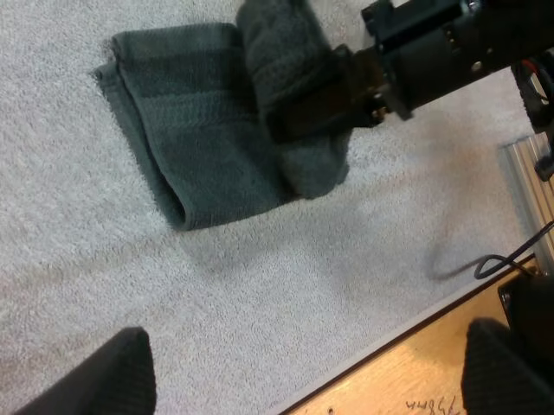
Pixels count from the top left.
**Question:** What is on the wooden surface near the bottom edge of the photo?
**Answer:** It has some dark handwritten marks on it.

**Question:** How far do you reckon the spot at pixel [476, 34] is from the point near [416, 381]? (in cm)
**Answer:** approximately 29.5 centimeters

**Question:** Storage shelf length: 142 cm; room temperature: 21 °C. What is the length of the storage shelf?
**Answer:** 142 cm

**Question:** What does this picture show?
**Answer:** A black robot gripper is holding part of a folded dark green cloth over a light grey, fabric-like surface, with a strip of wood at the lower right.

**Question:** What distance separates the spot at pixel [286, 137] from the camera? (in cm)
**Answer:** approximately 33.7 centimeters

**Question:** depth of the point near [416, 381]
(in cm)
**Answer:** approximately 45.6 centimeters

